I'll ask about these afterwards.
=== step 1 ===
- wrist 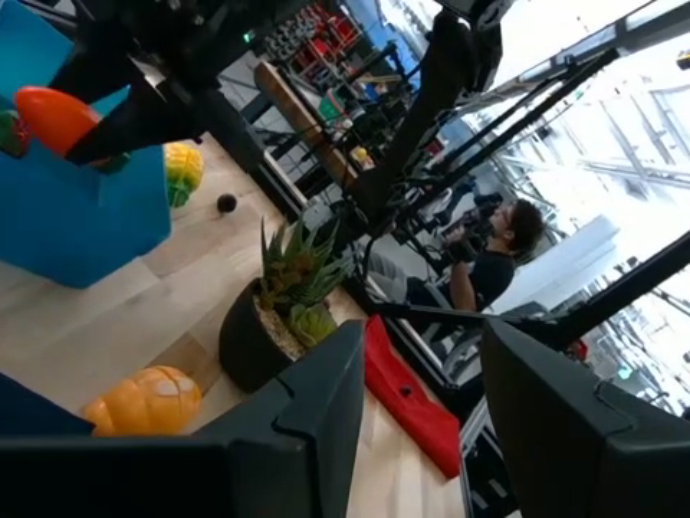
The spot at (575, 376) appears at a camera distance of 72 millimetres.
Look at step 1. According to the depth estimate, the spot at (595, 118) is 4168 millimetres from the camera.
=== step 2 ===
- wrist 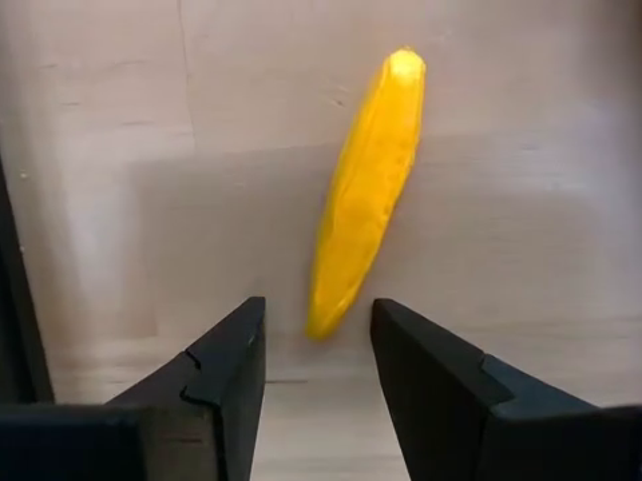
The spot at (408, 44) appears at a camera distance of 97 millimetres.
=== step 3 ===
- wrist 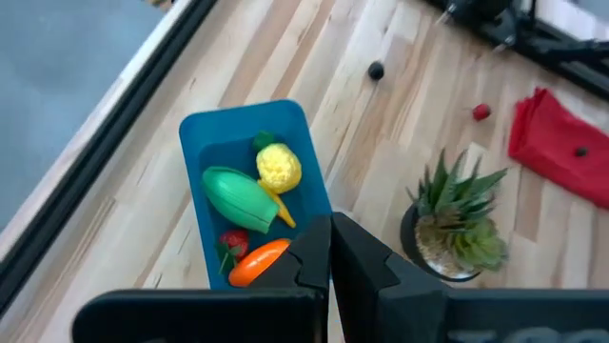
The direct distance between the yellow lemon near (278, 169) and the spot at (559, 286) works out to 420 millimetres.
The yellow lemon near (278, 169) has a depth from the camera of 323 millimetres.
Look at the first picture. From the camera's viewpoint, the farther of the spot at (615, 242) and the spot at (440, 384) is the spot at (615, 242).
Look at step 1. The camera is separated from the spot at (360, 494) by 431 millimetres.
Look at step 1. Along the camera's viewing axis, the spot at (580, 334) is 752 millimetres out.
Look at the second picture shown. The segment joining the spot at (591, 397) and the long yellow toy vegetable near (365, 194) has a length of 80 millimetres.
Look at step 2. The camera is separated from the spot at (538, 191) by 104 millimetres.
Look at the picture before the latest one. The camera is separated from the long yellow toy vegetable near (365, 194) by 97 millimetres.
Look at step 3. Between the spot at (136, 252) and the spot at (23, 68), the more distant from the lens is the spot at (23, 68).
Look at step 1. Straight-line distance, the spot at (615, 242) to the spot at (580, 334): 3845 millimetres.
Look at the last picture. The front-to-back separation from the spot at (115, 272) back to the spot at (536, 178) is 152 millimetres.
